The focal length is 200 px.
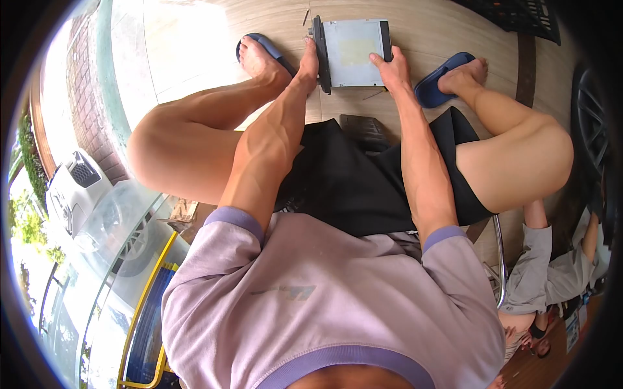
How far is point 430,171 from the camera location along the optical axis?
28.3cm

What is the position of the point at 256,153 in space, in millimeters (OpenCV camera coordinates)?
(-74, -60, 249)

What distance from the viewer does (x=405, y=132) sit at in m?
0.325

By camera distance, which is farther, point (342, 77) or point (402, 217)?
point (342, 77)

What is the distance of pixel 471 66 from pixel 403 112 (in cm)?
35.4

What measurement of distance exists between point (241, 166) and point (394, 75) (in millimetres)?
337

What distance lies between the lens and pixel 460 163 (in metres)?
0.270

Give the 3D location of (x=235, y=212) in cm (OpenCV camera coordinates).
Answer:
(-8.3, 1.4, 20.4)

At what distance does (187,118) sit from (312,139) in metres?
0.226

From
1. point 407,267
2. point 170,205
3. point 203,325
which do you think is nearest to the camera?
point 203,325

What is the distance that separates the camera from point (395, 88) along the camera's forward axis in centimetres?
32.4

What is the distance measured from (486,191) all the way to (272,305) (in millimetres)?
338

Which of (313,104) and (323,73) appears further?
(313,104)

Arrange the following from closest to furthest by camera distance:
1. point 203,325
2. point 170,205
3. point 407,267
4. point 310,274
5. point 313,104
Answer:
point 203,325 < point 310,274 < point 407,267 < point 313,104 < point 170,205

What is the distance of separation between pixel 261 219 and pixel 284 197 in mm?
121

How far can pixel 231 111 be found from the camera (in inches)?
12.60

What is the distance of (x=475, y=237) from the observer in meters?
0.885

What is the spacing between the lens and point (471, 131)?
0.331 meters

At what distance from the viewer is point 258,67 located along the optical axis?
17.10 inches

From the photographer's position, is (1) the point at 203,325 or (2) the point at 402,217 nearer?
(1) the point at 203,325

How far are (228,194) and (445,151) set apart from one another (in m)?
0.362

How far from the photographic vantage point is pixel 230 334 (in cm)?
14.3

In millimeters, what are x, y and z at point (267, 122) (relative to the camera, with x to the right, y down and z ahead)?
(-68, -115, 277)
